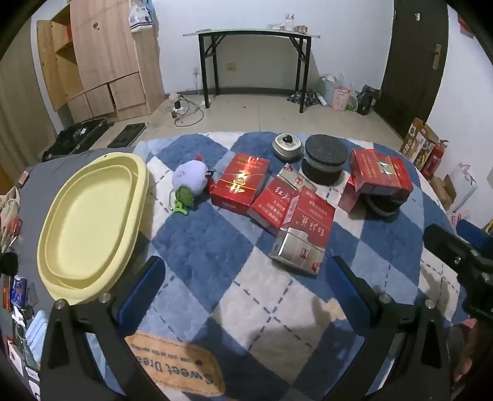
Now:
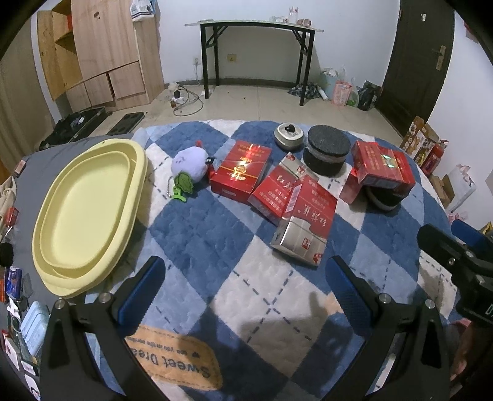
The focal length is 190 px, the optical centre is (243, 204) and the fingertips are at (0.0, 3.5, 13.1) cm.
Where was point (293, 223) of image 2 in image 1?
[291, 234]
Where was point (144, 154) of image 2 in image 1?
[145, 167]
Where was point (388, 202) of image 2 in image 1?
[387, 208]
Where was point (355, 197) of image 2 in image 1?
[353, 205]
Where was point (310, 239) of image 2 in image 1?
[308, 249]
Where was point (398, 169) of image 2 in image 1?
[395, 175]
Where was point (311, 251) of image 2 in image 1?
[309, 261]
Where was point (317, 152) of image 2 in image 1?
[314, 162]
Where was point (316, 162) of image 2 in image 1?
[314, 171]
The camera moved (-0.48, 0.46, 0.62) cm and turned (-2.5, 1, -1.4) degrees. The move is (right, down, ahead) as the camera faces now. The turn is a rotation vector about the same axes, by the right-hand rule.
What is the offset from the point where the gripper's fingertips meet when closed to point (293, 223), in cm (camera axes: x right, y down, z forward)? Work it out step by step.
In image 1: (291, 234)
Lens distortion: small
Without the rotation = (291, 234) rotated by (2.5, -1, 1.4) degrees = (287, 227)
Disparity in x = 287 - 293 = -6 px, too small to triangulate
Estimated depth ~ 19.0 cm
Right of the camera = (x - centre x) * depth / focal length = (293 - 243) * 19.0 / 190 = 5.0 cm
Down from the camera = (y - centre y) * depth / focal length = (223 - 204) * 19.0 / 190 = 1.9 cm
Offset = (right, down, depth) - fingertips = (5.0, 1.9, 19.0) - (0.0, 3.5, 13.1) = (5.0, -1.6, 5.9) cm
Is that point where the fingertips would close? no
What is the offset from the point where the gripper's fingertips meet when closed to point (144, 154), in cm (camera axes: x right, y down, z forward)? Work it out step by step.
In image 1: (145, 167)
Lens distortion: too large to triangulate
Estimated depth ~ 26.4 cm
Right of the camera ~ -15.7 cm
Down from the camera ~ -7.9 cm
Offset = (right, down, depth) - fingertips = (-15.7, -7.9, 26.4) - (0.0, 3.5, 13.1) = (-15.7, -11.4, 13.3) cm
Is that point where the fingertips would close? no
